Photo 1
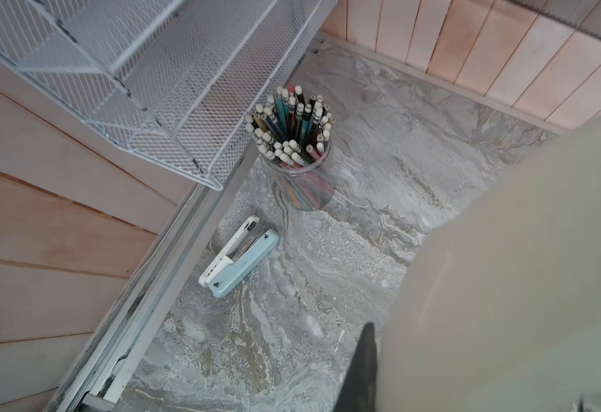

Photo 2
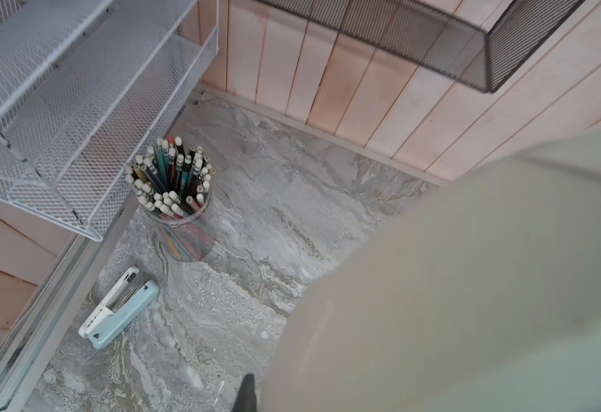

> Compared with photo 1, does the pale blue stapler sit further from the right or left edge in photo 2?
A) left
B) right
B
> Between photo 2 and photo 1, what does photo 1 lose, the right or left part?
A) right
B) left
A
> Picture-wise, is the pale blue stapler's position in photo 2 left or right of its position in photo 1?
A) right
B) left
B
